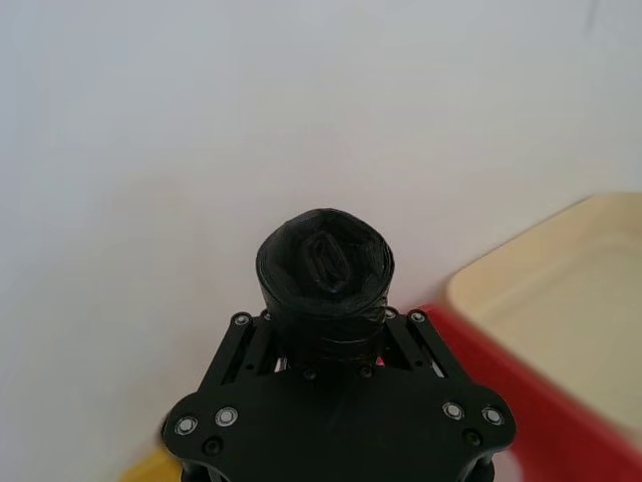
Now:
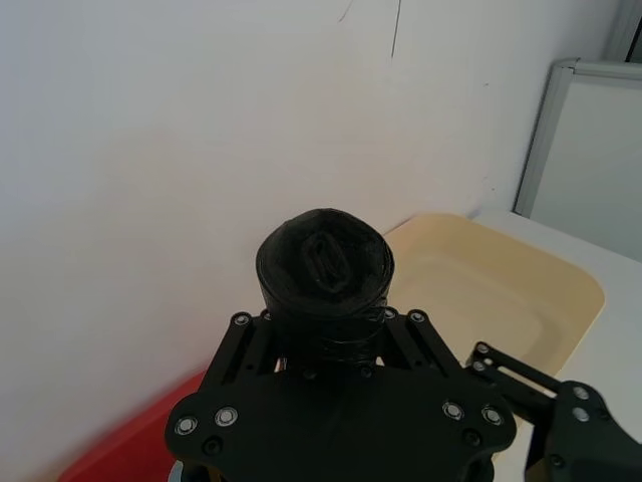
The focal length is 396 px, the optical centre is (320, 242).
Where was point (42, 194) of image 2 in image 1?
[351, 116]
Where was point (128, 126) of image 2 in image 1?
[410, 63]
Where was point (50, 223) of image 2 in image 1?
[350, 140]
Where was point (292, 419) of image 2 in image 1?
on the gripper
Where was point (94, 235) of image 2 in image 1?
[373, 154]
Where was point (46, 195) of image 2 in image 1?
[353, 117]
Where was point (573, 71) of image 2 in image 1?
out of view
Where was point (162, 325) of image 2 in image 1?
[399, 245]
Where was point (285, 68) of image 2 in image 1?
[526, 13]
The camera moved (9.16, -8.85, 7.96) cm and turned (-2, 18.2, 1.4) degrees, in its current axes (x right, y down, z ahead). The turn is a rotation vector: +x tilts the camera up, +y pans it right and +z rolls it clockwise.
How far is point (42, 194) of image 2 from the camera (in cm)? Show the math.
Match in image 1: (351, 116)
Lens distortion: small
Without the rotation = (351, 116) rotated by (2, -18.2, -1.4) degrees = (219, 98)
Parallax in x = 219 - 42 = 177 px
Pixels from centre = 219 - 320 = -101 px
Depth = (focal length * move right - pixels from centre * move ahead) / parallax = (396 * 9.16 - (-101) * 7.96) / 177 = (3627.36 - (-803.96)) / 177 = 4431.32 / 177 = 25.0 cm
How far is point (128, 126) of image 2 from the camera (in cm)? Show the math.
Match in image 1: (410, 63)
Lens distortion: small
Without the rotation = (410, 63) rotated by (2, -18.2, -1.4) degrees = (278, 49)
Parallax in x = 278 - 128 = 150 px
Pixels from centre = 278 - 320 = -42 px
Depth = (focal length * move right - pixels from centre * move ahead) / parallax = (396 * 9.16 - (-42) * 7.96) / 150 = (3627.36 - (-334.32)) / 150 = 3961.68 / 150 = 26.4 cm
